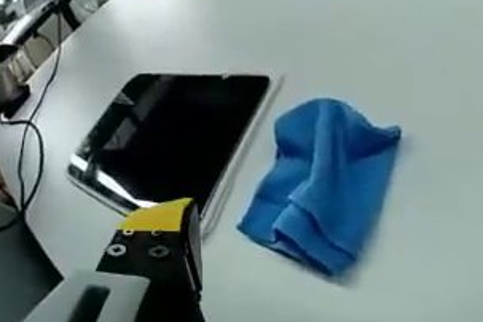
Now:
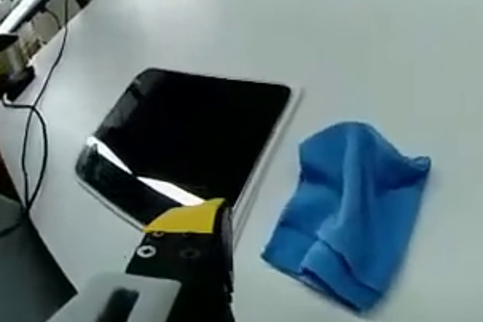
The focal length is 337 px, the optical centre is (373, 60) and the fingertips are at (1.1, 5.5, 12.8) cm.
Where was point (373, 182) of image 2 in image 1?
[344, 149]
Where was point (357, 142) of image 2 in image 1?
[329, 112]
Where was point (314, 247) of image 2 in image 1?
[286, 210]
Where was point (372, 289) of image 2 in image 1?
[342, 250]
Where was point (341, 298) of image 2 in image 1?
[312, 260]
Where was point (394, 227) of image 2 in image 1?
[365, 189]
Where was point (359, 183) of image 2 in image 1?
[330, 147]
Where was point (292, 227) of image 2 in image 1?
[268, 199]
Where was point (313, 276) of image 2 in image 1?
[285, 239]
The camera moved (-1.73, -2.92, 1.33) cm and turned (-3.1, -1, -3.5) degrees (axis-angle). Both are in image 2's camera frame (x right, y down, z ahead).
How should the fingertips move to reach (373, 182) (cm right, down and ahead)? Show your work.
Same point in image 1: (344, 149)
Lens distortion: small
Without the rotation = (344, 149) rotated by (3.1, 1, 3.5) degrees = (345, 128)
Disparity in y = 128 − 182 = -54 px
Pixels from centre = 128 − 60 = 68 px
Depth = (focal length × move down − pixels from centre × move ahead) / disparity = (337 × (-2.92) − 68 × 1.33) / (-54) = (-984.04 − 90.44) / (-54) = -1074.48 / (-54) = 19.9 cm
Right of the camera ≈ 0.0 cm
Down from the camera ≈ 7.6 cm
From the fingertips = (right, down, depth) − fingertips = (0.0, 7.6, 19.9) − (1.1, 5.5, 12.8) = (-1.1, 2.1, 7.1) cm
Between the fingers? no
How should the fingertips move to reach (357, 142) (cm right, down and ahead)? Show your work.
Same point in image 1: (329, 112)
Lens distortion: small
Without the rotation = (329, 112) rotated by (3.1, 1, 3.5) degrees = (333, 91)
Disparity in y = 91 − 142 = -51 px
Pixels from centre = 91 − 60 = 31 px
Depth = (focal length × move down − pixels from centre × move ahead) / disparity = (337 × (-2.92) − 31 × 1.33) / (-51) = (-984.04 − 41.23) / (-51) = -1025.27 / (-51) = 20.1 cm
Right of the camera ≈ -1.0 cm
Down from the camera ≈ 5.1 cm
From the fingertips = (right, down, depth) − fingertips = (-1.0, 5.1, 20.1) − (1.1, 5.5, 12.8) = (-2.1, -0.4, 7.3) cm
Between the fingers? no
